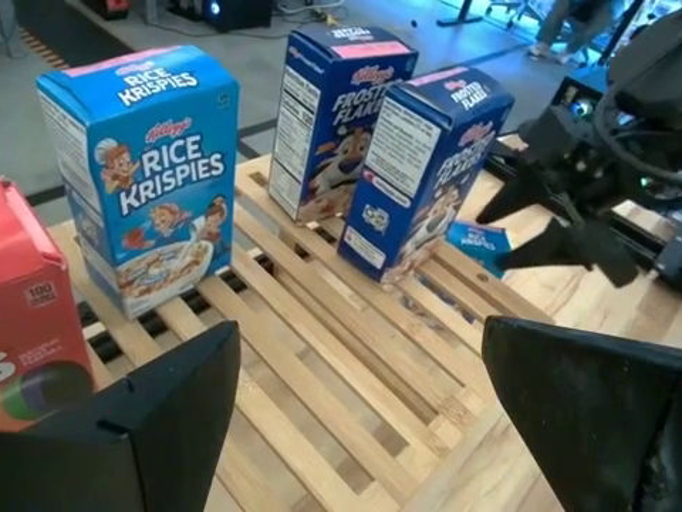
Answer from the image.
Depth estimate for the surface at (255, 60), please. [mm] 2699 mm.
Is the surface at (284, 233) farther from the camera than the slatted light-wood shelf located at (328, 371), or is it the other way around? My answer is the surface at (284, 233).
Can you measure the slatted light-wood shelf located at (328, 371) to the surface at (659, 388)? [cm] Roughly 21.1 cm.
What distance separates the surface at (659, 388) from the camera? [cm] Somewhere near 6.3 cm.
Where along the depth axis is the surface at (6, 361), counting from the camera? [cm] 11.9 cm from the camera.
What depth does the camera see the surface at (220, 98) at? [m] Close to 0.201 m.
